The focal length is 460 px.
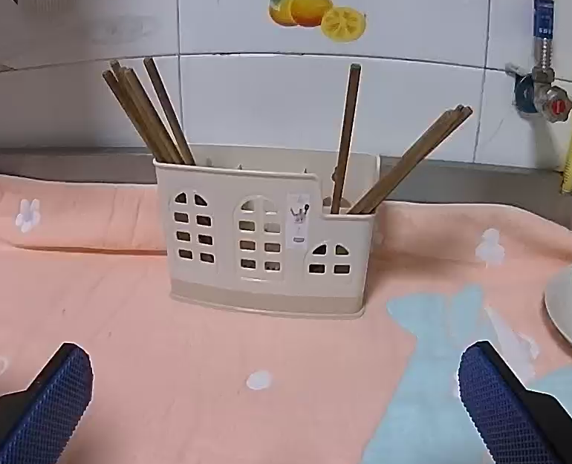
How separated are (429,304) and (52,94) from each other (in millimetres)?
499

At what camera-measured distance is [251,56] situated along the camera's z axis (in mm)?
456

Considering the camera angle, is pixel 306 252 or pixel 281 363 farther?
pixel 306 252

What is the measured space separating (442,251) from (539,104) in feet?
0.635

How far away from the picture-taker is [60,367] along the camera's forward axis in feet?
0.303

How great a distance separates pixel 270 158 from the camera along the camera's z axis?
426 mm

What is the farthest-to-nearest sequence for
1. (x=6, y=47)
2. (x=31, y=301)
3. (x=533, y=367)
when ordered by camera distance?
(x=6, y=47), (x=31, y=301), (x=533, y=367)

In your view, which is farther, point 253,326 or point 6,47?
point 6,47

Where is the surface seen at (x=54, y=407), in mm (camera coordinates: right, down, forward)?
(-51, 39, 86)

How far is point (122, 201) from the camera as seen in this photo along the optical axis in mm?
499

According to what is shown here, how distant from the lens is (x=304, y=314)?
42.7 cm

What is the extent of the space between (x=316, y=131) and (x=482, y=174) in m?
0.188

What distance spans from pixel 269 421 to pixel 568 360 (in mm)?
276

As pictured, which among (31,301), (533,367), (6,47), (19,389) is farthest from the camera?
(6,47)

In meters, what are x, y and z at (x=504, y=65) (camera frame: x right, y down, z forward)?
(0.236, -0.176, 0.428)

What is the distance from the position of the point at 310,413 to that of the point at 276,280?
13.2 centimetres

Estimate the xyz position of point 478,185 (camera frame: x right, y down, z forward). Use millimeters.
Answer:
(210, -49, 467)

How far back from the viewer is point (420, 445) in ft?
0.954

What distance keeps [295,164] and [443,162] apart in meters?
0.173

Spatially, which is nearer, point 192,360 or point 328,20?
point 192,360

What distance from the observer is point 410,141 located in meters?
0.480

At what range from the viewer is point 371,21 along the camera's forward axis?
0.426 metres

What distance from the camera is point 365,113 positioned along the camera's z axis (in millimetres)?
471
